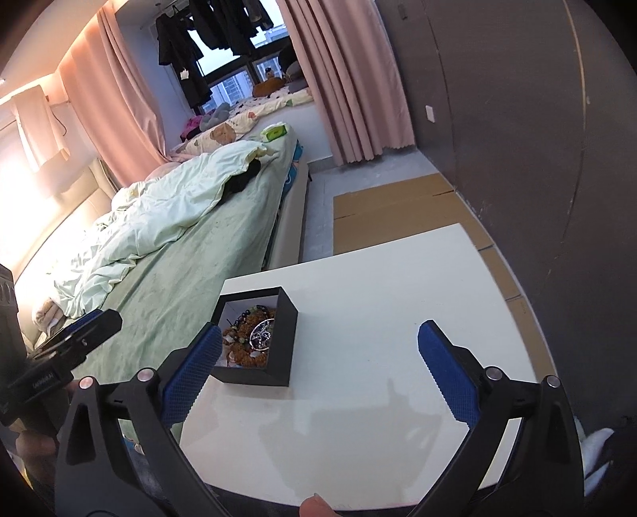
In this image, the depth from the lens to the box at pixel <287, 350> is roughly 11.5in.
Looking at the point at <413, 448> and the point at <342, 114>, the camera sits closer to the point at <413, 448>.
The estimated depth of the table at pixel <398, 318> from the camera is 11.4in.
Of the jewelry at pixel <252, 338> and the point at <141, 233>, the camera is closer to the jewelry at pixel <252, 338>.
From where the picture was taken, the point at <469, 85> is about 23.6in away.
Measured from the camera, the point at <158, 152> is 61.7in away.
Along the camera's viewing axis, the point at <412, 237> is 15.0in out.
